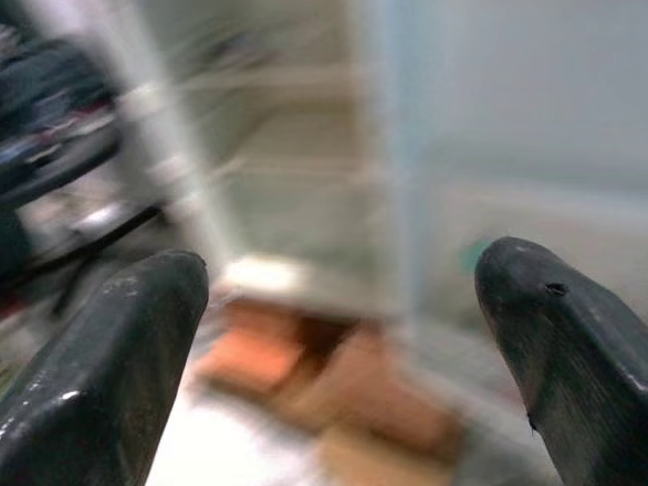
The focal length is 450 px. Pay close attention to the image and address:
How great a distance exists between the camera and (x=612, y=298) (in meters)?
0.068

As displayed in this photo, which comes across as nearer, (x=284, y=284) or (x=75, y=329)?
(x=75, y=329)

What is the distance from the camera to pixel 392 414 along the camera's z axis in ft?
2.666

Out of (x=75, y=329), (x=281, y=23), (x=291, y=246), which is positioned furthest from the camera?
(x=291, y=246)

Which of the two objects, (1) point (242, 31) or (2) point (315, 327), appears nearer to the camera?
(1) point (242, 31)

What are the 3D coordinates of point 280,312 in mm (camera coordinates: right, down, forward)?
(-98, 156, 997)

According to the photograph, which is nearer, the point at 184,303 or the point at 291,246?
the point at 184,303

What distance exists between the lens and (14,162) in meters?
1.056

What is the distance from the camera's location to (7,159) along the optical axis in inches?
41.06

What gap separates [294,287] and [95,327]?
799 mm

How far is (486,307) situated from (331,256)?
0.790 metres

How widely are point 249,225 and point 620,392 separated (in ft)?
2.894

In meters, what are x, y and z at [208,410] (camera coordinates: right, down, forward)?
(-0.233, 0.338, 0.893)

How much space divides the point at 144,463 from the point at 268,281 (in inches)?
32.13

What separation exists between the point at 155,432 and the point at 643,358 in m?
0.073

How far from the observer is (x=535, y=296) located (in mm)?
75

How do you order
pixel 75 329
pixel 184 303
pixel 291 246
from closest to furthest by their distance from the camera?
pixel 75 329 < pixel 184 303 < pixel 291 246

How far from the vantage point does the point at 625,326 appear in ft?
0.207

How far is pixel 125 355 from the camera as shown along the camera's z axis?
0.201 feet

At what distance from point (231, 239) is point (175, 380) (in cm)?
82.2

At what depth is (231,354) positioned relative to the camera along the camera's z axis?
3.054 feet

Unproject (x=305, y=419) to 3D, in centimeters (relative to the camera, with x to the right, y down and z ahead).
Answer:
(-3.6, 34.0, 85.6)

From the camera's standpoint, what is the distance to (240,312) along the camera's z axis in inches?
40.02
